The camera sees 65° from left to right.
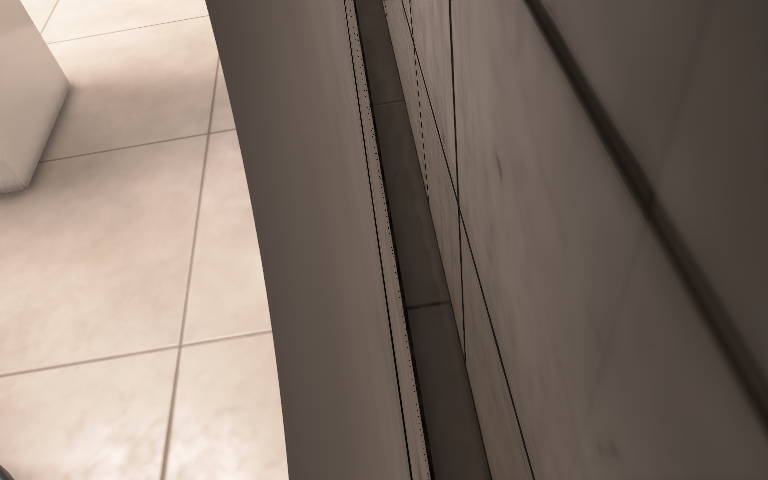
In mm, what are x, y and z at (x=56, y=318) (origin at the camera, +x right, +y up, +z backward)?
(-511, -123, -941)

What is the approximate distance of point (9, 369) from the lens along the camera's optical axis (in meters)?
0.887

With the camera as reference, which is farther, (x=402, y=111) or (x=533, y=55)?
(x=402, y=111)

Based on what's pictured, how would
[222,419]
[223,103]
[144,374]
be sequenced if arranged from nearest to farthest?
[222,419], [144,374], [223,103]

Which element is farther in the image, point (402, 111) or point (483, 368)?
point (402, 111)

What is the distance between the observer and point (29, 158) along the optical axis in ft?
3.895

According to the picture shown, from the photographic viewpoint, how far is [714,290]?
129 millimetres

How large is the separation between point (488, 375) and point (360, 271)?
52.3cm

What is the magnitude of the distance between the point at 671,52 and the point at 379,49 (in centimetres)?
126.8

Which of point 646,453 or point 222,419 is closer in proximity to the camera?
point 646,453

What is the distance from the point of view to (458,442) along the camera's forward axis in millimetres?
733

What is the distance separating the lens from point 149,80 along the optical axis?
4.497ft

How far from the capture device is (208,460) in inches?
29.80

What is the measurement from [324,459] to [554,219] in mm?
233

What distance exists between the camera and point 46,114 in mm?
1275

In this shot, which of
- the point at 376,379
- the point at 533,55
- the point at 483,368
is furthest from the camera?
the point at 483,368

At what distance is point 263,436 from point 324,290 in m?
0.790

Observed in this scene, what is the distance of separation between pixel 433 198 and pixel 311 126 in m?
0.848

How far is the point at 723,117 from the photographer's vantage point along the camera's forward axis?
0.377 feet

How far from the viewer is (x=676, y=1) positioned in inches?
4.91

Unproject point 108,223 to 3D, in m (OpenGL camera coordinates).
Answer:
(-0.490, 0.029, -1.070)

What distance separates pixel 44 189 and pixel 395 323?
116.7 cm

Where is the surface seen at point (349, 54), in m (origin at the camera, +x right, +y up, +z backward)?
(-0.010, 0.056, -0.183)
